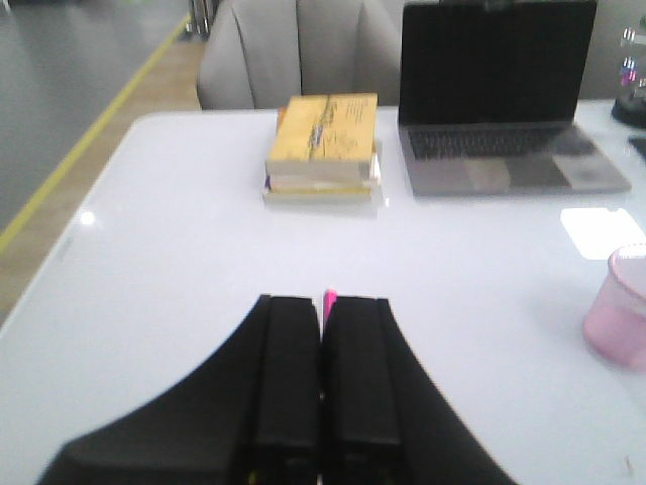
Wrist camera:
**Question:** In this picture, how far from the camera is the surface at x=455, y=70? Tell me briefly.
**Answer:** From the viewpoint of this photo, the surface at x=455, y=70 is 80.6 cm away.

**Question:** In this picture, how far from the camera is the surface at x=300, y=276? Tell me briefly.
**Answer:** From the viewpoint of this photo, the surface at x=300, y=276 is 58.2 cm away.

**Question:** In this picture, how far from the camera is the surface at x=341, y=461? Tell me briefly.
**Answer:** From the viewpoint of this photo, the surface at x=341, y=461 is 7.2 cm away.

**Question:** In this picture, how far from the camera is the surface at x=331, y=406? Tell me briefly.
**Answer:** From the viewpoint of this photo, the surface at x=331, y=406 is 8.0 cm away.

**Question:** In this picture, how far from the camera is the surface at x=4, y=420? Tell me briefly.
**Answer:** From the viewpoint of this photo, the surface at x=4, y=420 is 45.1 cm away.

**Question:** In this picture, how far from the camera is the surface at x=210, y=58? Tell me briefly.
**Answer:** From the viewpoint of this photo, the surface at x=210, y=58 is 106.0 cm away.

